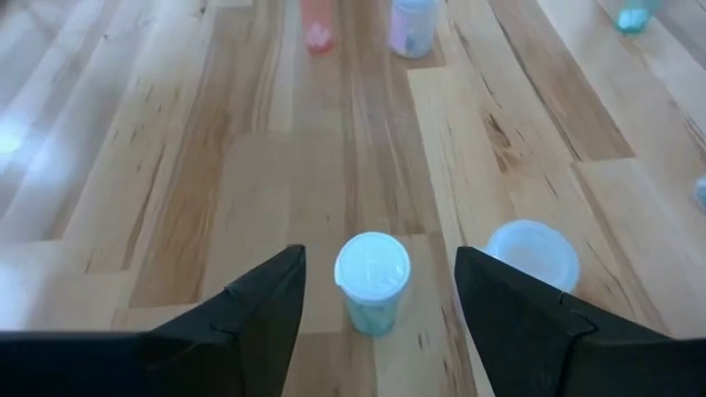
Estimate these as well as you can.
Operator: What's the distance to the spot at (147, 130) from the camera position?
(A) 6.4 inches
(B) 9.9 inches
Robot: B
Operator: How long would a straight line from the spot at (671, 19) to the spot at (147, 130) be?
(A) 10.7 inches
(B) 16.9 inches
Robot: B
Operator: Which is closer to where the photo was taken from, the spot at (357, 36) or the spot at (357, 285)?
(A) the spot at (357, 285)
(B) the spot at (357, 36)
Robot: A
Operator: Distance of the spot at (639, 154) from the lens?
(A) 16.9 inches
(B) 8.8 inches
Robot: B
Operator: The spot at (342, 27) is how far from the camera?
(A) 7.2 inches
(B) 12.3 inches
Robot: B
